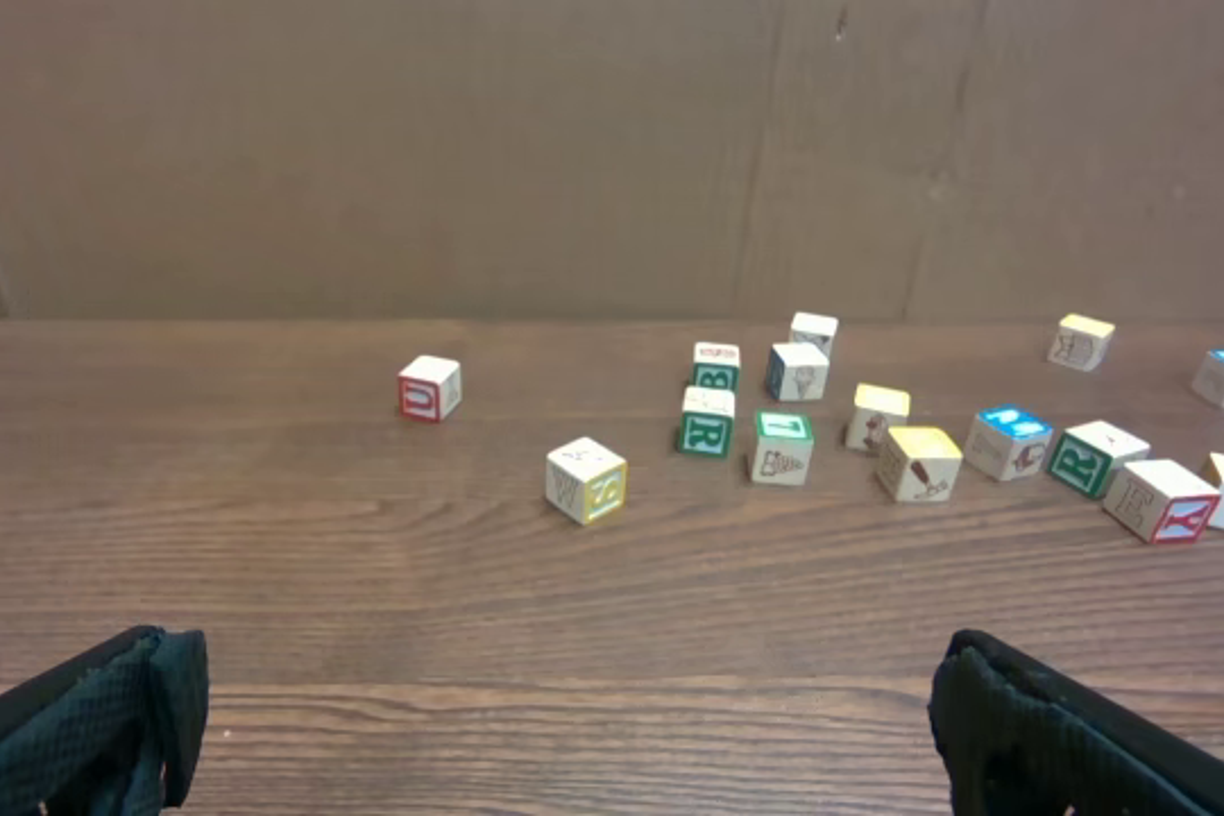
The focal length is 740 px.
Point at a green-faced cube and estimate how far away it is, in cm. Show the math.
Location: (1095, 449)
Edges: (1081, 490), (1113, 427)
Size in pixels = sqrt((1113 - 1081)**2 + (490 - 427)**2) = 71 px
True size ~ 4.0 cm
Distance = focal length * true size / size in pixels = 740 * 4.0 / 71 = 41.7 cm
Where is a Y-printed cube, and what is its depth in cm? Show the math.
Location: (588, 474)
Edges: (587, 438), (587, 524)
Size in pixels = 524 - 438 = 86 px
True size ~ 4.6 cm
Distance = focal length * true size / size in pixels = 740 * 4.6 / 86 = 39.6 cm
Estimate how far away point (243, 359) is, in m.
0.56
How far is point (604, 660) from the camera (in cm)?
31.0
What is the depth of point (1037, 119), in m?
0.55
